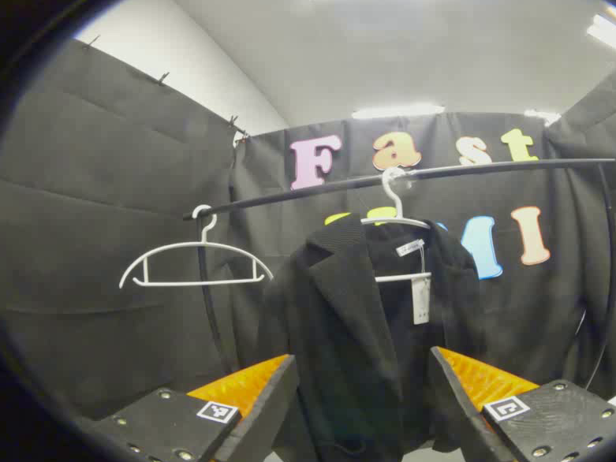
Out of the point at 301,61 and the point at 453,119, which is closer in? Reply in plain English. Comparing how far the point at 301,61 and the point at 453,119 are from the camera, the nearer is the point at 453,119.
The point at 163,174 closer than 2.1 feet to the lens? no
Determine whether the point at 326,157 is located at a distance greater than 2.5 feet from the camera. yes
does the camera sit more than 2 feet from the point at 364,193 yes
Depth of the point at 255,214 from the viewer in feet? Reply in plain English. The estimated depth of the point at 255,214 from the camera is 4.3 feet.
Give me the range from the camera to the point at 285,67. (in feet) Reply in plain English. The point at 285,67 has a depth from the camera of 7.2 feet.
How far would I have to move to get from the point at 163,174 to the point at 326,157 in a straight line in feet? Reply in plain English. The distance separating the point at 163,174 and the point at 326,157 is roughly 2.8 feet.
